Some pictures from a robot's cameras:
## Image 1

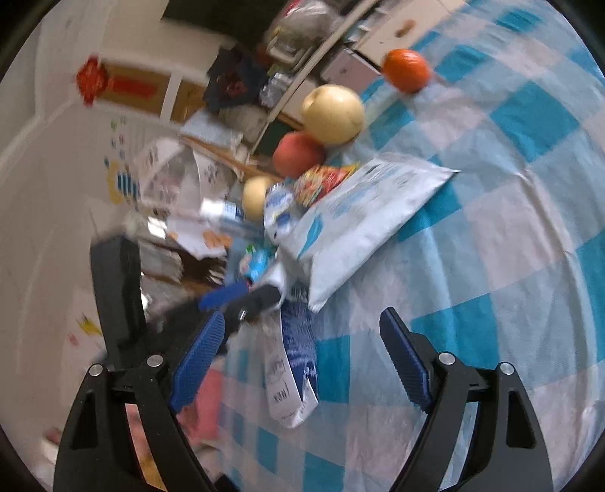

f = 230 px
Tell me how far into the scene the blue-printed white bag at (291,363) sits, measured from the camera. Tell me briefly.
About 17.9 centimeters from the camera.
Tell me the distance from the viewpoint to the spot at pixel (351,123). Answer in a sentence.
The spot at pixel (351,123) sits about 24.1 centimeters away.
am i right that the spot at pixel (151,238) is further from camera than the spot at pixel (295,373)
Yes.
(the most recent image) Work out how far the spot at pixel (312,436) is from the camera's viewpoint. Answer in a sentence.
The depth is 16.4 centimeters.
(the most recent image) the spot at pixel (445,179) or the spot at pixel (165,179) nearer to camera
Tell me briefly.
Closer: the spot at pixel (445,179)
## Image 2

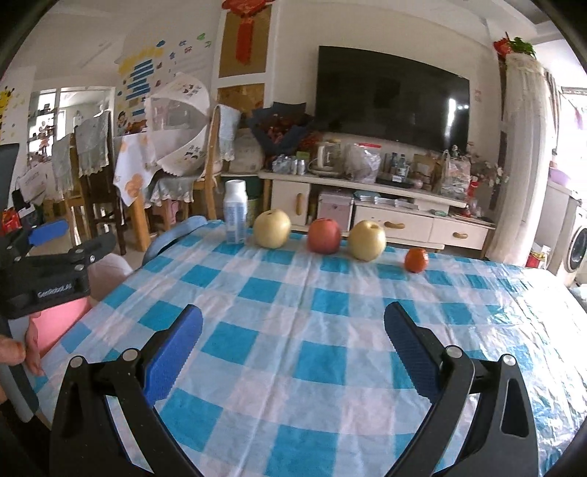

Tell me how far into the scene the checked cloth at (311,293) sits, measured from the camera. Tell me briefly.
Roughly 34.5 centimeters from the viewpoint.
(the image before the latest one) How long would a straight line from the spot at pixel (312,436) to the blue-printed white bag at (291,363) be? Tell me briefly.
Straight line: 8.0 centimeters.
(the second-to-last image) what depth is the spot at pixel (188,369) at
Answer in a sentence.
It's about 7.2 centimeters away.
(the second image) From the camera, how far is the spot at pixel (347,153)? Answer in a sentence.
The spot at pixel (347,153) sits about 129.9 centimeters away.
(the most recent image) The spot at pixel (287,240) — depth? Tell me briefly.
Estimated at 51.2 centimeters.
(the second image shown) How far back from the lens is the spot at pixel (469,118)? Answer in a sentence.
The depth is 115.8 centimeters.
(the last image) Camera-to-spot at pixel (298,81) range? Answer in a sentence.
It's roughly 136.2 centimeters from the lens.
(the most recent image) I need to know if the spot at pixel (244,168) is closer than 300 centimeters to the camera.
Yes.
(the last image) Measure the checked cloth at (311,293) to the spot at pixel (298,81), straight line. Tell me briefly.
Best guess: 162.9 centimeters.
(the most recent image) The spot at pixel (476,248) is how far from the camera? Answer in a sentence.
The spot at pixel (476,248) sits about 132.4 centimeters away.
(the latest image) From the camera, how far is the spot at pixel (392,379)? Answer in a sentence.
I'd estimate 20.2 centimeters.
